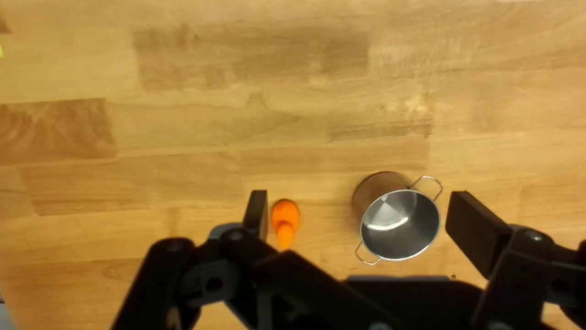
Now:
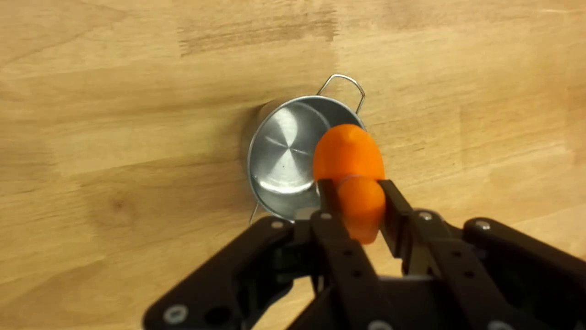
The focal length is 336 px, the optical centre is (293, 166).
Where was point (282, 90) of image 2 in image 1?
[386, 166]
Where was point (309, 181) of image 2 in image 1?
[394, 225]
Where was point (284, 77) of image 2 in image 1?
[389, 158]
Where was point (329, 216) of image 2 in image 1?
on the gripper
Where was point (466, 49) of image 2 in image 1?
[535, 147]
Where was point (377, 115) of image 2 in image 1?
[452, 187]
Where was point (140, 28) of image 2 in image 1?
[305, 125]
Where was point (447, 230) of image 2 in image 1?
on the gripper
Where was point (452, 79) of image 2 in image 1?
[518, 167]
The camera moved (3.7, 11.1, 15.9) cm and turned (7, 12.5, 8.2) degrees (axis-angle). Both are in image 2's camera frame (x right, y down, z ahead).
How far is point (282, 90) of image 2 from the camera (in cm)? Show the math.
In image 1: (386, 166)
Lens distortion: small
Corrected for the turn = (386, 166) rotated by (-7, -12.5, -8.2) degrees = (313, 199)
Shift in y = 199 - 90 = 109 px
Pixels from centre = 199 - 166 = 33 px
Depth = (focal length * move down - pixels from centre * move ahead) / shift = (336 * 11.1 - 33 * 15.9) / 109 = (3729.6 - 524.7) / 109 = 3204.9 / 109 = 29.4 cm
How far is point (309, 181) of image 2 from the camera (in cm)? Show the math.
In image 1: (394, 225)
Lens distortion: small
Corrected for the turn = (394, 225) rotated by (-7, -12.5, -8.2) degrees = (330, 255)
Shift in y = 255 - 181 = 74 px
Pixels from centre = 255 - 166 = 89 px
Depth = (focal length * move down - pixels from centre * move ahead) / shift = (336 * 11.1 - 89 * 15.9) / 74 = (3729.6 - 1415.1) / 74 = 2314.5 / 74 = 31.3 cm
